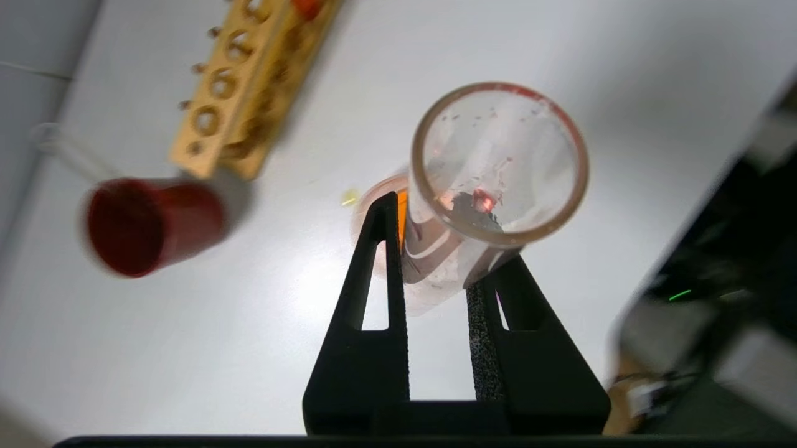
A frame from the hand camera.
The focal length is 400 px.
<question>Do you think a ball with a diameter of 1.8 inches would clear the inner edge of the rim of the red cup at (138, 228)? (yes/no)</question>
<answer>yes</answer>
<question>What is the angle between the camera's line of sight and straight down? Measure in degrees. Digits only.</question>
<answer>11</answer>
